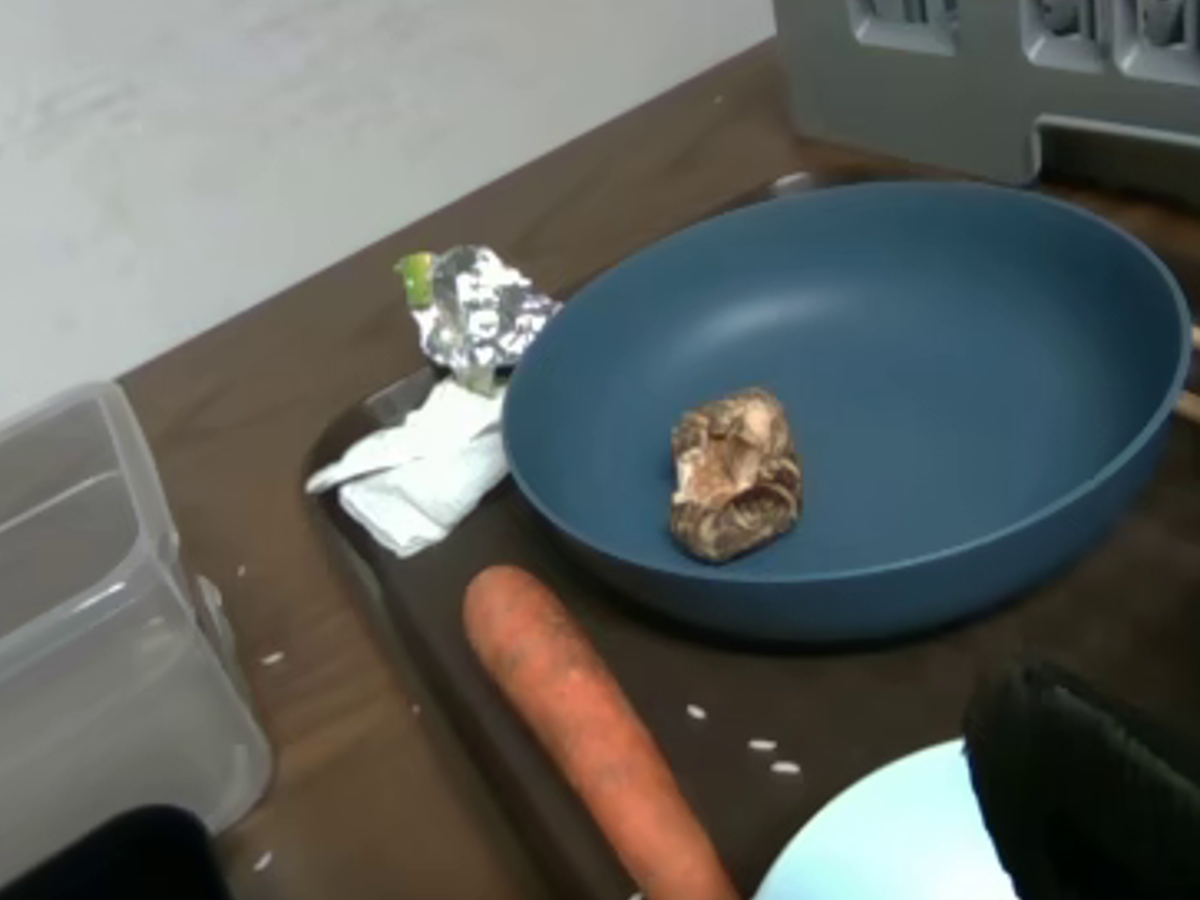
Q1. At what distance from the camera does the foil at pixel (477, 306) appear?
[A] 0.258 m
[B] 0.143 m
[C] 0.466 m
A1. [C] 0.466 m

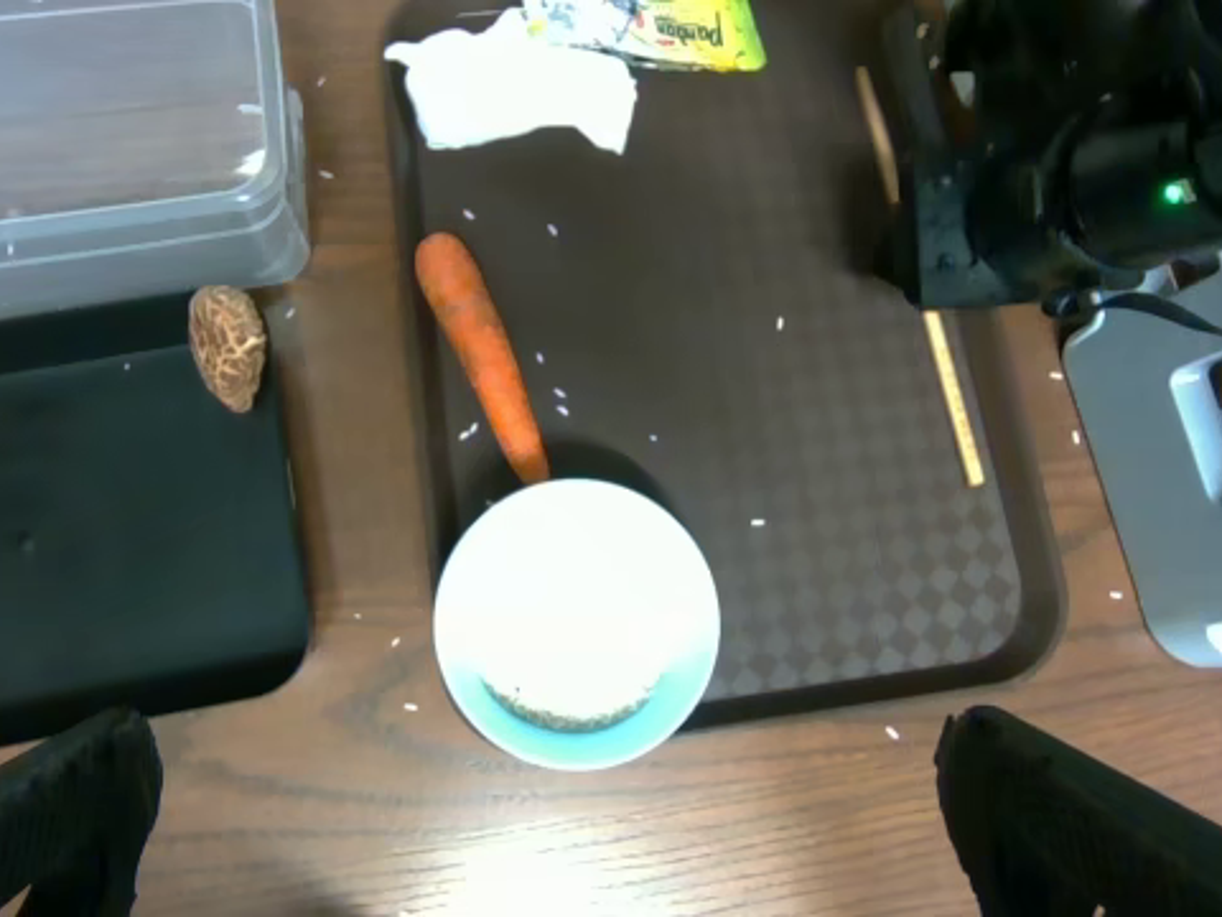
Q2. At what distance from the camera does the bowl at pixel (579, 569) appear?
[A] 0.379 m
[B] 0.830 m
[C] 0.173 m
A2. [A] 0.379 m

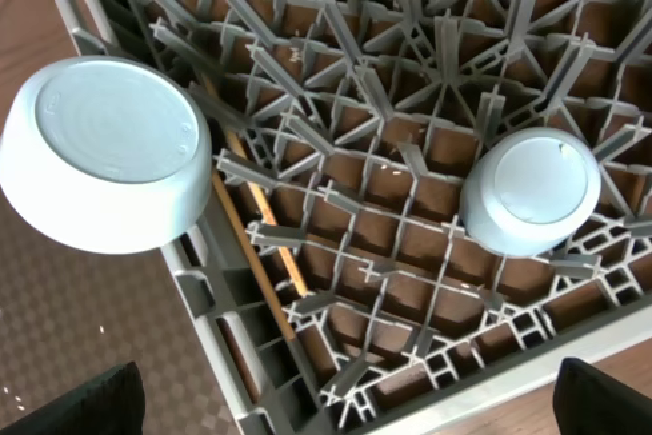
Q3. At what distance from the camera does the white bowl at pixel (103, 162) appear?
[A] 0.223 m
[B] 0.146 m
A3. [A] 0.223 m

